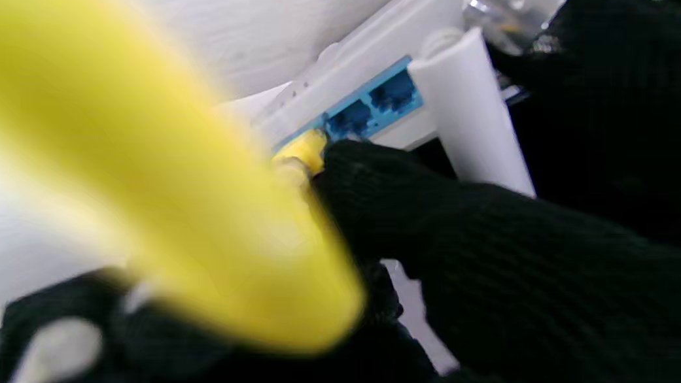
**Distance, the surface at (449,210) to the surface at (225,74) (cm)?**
14.3 cm.

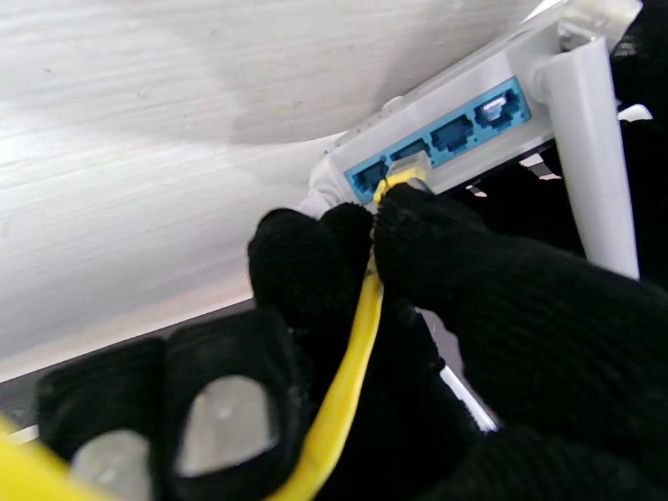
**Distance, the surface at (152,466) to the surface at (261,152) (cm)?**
17.5 cm.

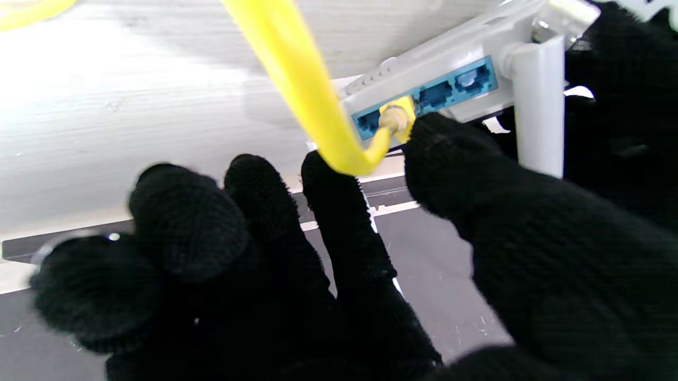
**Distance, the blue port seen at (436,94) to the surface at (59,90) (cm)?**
19.5 cm.

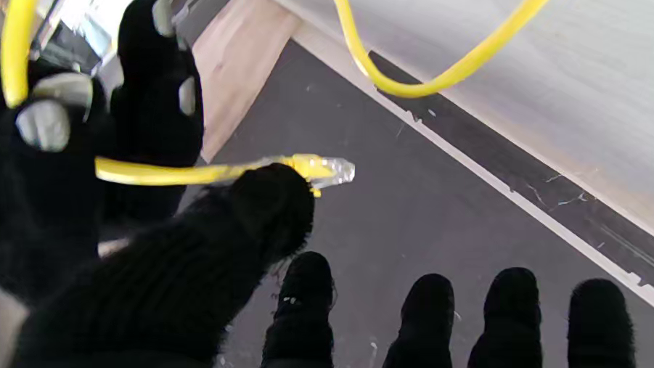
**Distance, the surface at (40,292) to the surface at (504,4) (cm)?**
24.8 cm.

